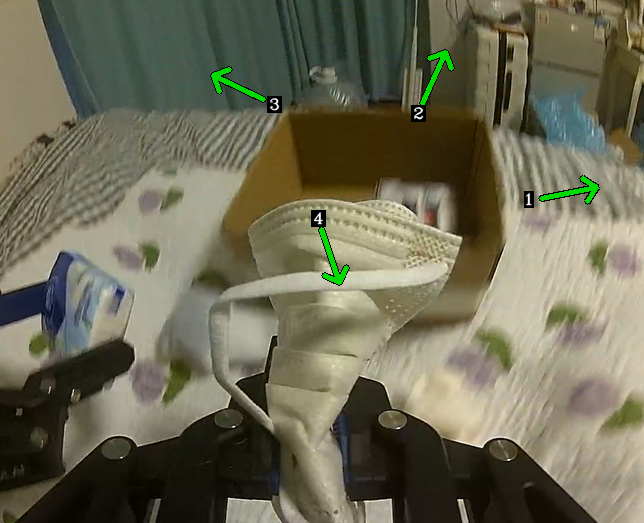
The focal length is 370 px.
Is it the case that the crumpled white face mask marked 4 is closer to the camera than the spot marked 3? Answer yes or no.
yes
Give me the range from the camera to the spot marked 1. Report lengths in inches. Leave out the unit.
15.5
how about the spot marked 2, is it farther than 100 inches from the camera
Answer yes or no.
no
